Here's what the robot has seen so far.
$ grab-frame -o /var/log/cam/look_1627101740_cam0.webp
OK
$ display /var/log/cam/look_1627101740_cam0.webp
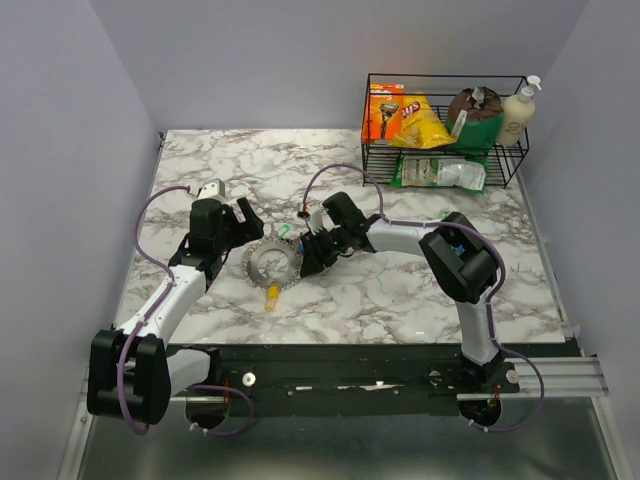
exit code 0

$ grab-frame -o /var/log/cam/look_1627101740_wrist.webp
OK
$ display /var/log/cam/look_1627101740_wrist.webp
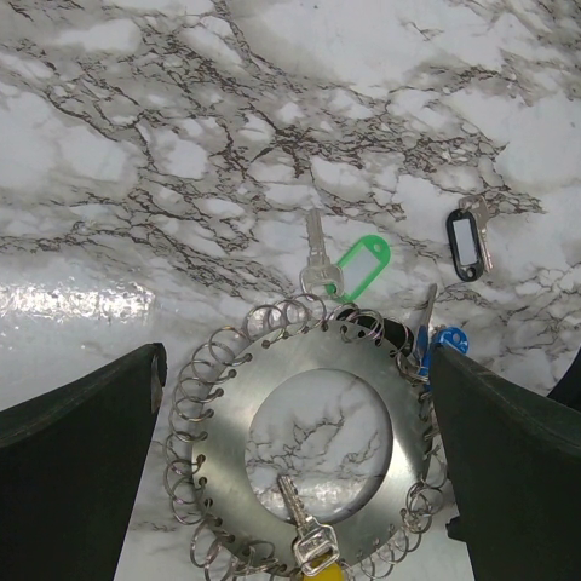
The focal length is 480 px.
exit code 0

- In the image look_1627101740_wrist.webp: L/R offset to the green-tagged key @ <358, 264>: right: 3.2 cm
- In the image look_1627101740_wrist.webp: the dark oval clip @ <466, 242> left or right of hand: right
